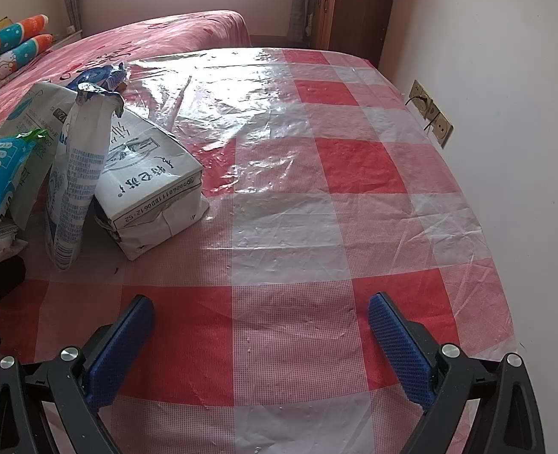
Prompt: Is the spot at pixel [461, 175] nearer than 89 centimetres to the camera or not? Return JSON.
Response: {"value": true}

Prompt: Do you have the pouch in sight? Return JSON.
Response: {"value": true}

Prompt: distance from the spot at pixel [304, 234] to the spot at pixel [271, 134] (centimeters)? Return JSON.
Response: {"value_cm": 9.0}

